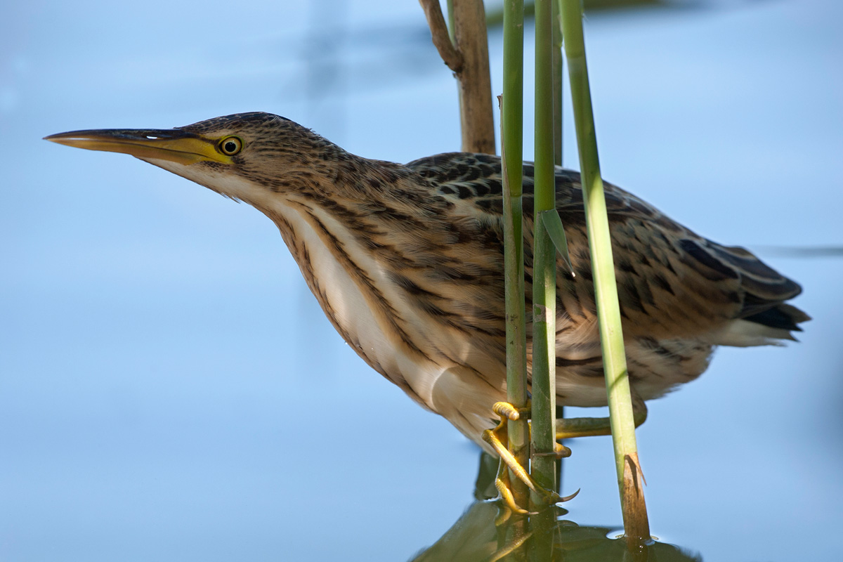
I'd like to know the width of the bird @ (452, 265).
3.7 inches.
